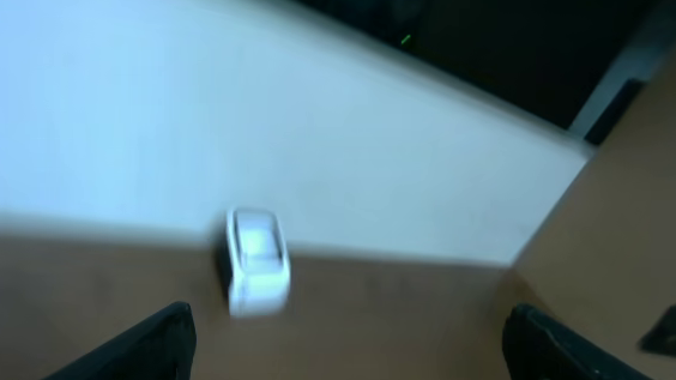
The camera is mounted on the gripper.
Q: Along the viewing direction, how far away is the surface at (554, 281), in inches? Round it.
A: The camera is 38 inches from the surface at (554, 281).
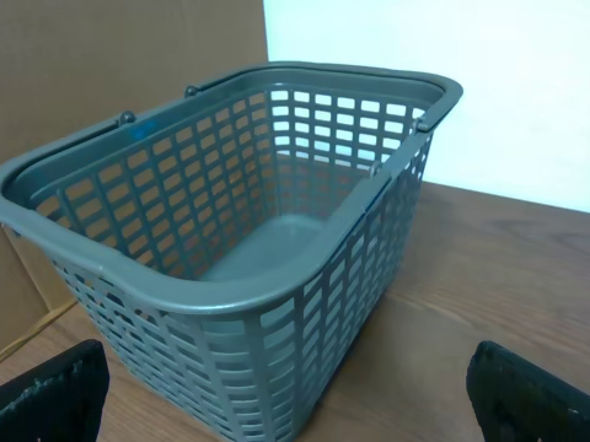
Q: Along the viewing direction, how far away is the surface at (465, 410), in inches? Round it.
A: The camera is 17 inches from the surface at (465, 410).
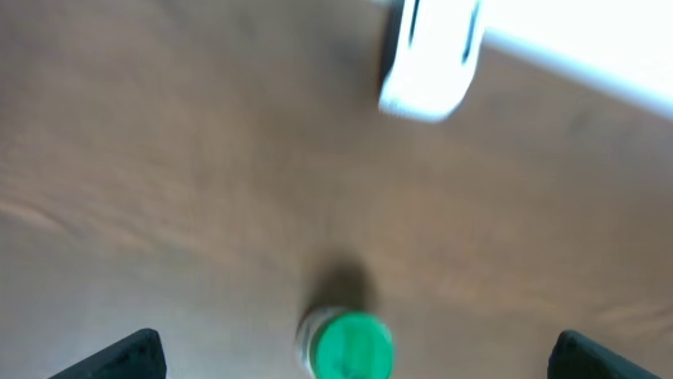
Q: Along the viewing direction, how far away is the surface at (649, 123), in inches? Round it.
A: The camera is 22 inches from the surface at (649, 123).
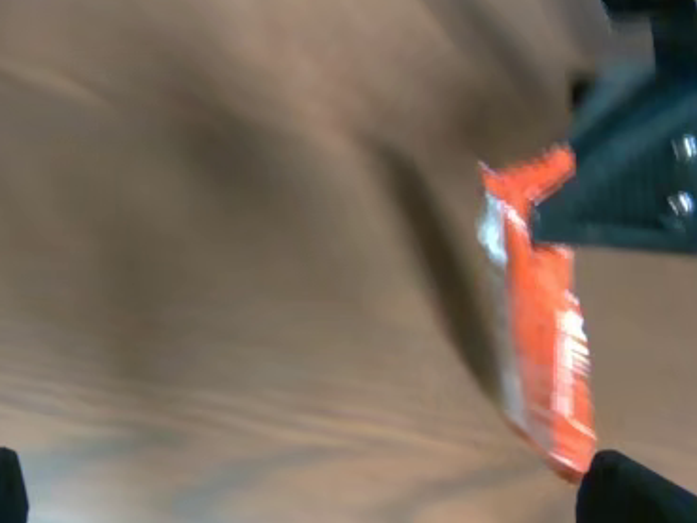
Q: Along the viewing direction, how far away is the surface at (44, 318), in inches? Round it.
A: The camera is 12 inches from the surface at (44, 318).
